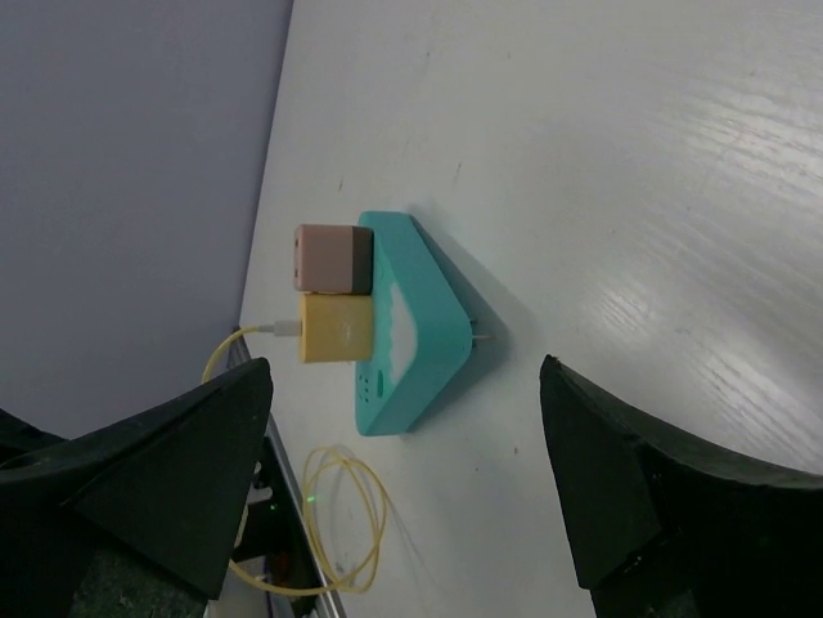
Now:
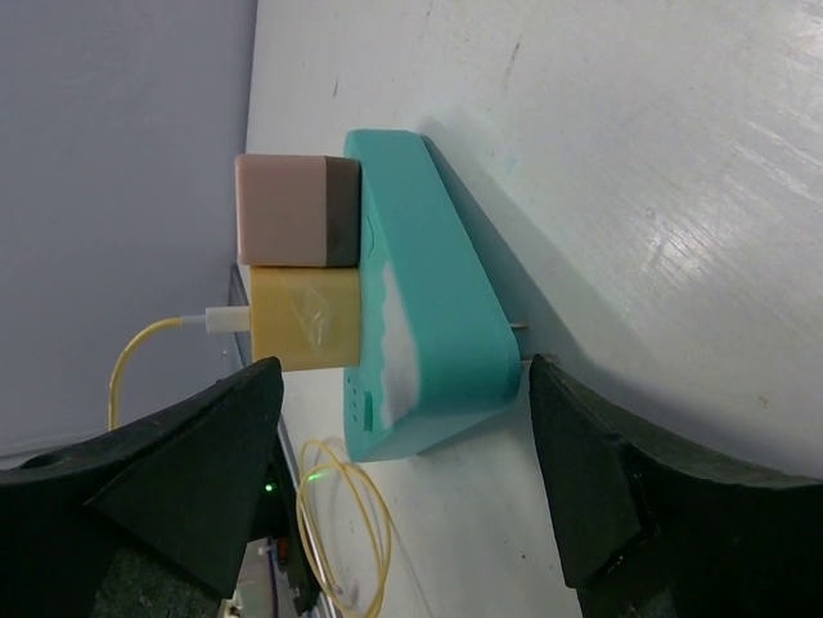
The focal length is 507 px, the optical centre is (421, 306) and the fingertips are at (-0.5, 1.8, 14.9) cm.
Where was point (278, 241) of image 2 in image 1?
[323, 276]
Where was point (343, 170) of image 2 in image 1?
[363, 234]
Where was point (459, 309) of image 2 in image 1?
[437, 304]
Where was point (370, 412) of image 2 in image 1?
[381, 382]
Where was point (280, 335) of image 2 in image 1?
[322, 337]
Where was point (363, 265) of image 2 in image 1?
[375, 290]
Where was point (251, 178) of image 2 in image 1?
[308, 237]
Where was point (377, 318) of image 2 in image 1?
[387, 318]
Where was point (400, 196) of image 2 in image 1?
[398, 248]
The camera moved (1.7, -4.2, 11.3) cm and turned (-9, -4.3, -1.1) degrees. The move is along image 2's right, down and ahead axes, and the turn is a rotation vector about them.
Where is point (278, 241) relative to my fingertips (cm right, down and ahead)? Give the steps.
In image 1: (323, 276)
Lens distortion: small
Without the rotation = (323, 276) rotated by (9, 4.3, 1.1) degrees = (362, 194)
Shift in x = 362 − 278 = 84 px
Pixels from centre = 362 − 421 = -59 px
Depth = (focal length × move right − pixels from centre × move ahead) / shift = (507 × 1.7 − (-59) × 11.3) / 84 = (861.9 − (-666.7)) / 84 = 1528.6 / 84 = 18.2 cm
Right of the camera = (x − centre x) × depth / focal length = (278 − 421) × 18.2 / 507 = -5.1 cm
Down from the camera = (y − centre y) × depth / focal length = (241 − 306) × 18.2 / 507 = -2.3 cm
Offset = (right, down, depth) − fingertips = (-5.1, -2.3, 18.2) − (-0.5, 1.8, 14.9) = (-4.6, -4.1, 3.3) cm
Between the fingers? no
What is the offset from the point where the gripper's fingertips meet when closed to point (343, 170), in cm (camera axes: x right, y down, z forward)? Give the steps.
In image 1: (363, 234)
Lens distortion: small
Without the rotation = (363, 234) rotated by (9, 4.3, 1.1) degrees = (402, 150)
Shift in x = 402 − 343 = 59 px
Pixels from centre = 402 − 421 = -19 px
Depth = (focal length × move right − pixels from centre × move ahead) / shift = (507 × 1.7 − (-19) × 11.3) / 59 = (861.9 − (-214.7)) / 59 = 1076.6 / 59 = 18.2 cm
Right of the camera = (x − centre x) × depth / focal length = (343 − 421) × 18.2 / 507 = -2.8 cm
Down from the camera = (y − centre y) × depth / focal length = (170 − 306) × 18.2 / 507 = -4.9 cm
Offset = (right, down, depth) − fingertips = (-2.8, -4.9, 18.2) − (-0.5, 1.8, 14.9) = (-2.3, -6.7, 3.3) cm
Between the fingers? no
